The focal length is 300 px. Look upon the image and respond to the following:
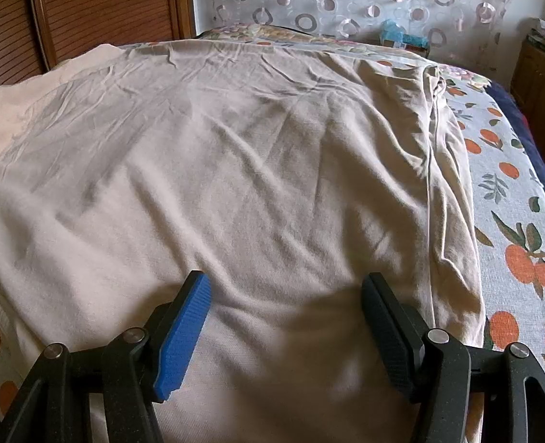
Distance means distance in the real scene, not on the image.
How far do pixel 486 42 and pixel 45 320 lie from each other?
7.423 feet

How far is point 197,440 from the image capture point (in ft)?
0.27

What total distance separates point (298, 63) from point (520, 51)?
2110 mm

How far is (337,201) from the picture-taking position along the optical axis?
0.15 metres

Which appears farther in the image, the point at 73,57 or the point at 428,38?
the point at 428,38

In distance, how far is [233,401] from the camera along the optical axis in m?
0.09

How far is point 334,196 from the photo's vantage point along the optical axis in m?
0.15

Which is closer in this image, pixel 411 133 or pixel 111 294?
pixel 111 294

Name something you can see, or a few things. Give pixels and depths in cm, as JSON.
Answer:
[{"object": "beige garment", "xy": [216, 164], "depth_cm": 17.2}]

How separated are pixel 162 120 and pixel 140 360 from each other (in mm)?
185

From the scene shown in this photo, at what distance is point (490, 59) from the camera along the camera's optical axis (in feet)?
4.45

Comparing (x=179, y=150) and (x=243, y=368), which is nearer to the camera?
(x=243, y=368)

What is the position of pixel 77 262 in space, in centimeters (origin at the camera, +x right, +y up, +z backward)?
(-9.7, -2.2, -12.3)

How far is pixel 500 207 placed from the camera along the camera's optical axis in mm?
163

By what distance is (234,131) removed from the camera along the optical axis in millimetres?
192

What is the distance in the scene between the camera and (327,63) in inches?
10.74

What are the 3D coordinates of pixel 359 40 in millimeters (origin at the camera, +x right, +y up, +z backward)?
(575, 1214, -1666)

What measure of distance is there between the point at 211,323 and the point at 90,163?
0.488 ft
